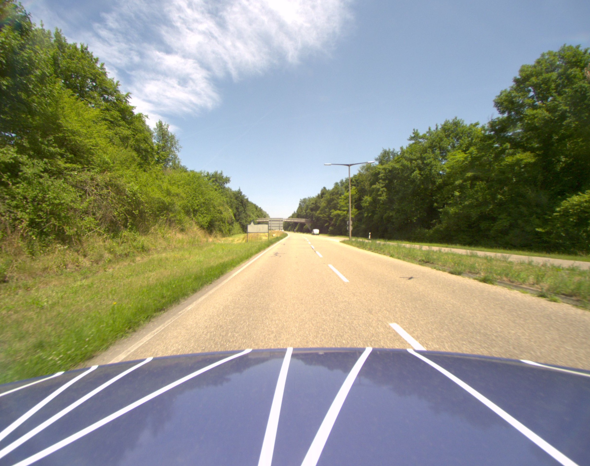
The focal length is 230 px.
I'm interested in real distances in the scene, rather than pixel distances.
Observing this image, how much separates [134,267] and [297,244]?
1592 cm

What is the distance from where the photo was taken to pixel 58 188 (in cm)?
793

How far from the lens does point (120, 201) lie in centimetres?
1121

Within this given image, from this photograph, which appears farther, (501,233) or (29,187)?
(501,233)

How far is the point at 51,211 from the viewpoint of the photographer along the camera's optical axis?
25.8 feet

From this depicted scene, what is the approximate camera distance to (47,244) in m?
7.88

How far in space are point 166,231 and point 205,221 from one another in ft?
19.8

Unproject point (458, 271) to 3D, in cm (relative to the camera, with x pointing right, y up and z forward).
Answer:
(548, -128, 796)

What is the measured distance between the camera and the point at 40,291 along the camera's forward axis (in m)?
6.30

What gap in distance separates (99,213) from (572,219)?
26844 millimetres

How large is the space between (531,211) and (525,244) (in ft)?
8.47

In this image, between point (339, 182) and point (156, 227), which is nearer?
point (156, 227)

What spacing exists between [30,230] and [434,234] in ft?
113

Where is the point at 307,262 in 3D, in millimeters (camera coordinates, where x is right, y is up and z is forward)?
(607, -1446, 11653)

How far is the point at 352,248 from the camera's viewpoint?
19587 millimetres

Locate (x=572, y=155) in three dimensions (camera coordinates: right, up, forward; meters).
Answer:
(23.57, 6.57, 20.32)

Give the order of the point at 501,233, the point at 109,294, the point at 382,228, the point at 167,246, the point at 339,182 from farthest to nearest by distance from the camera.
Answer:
the point at 339,182, the point at 382,228, the point at 501,233, the point at 167,246, the point at 109,294

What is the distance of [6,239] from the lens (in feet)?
23.0

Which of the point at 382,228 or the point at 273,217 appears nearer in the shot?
the point at 382,228

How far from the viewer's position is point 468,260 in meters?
9.87

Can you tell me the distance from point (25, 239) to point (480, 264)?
15.5 meters

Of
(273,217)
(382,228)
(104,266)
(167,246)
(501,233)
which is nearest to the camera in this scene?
(104,266)

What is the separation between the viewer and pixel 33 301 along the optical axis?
5.62 metres
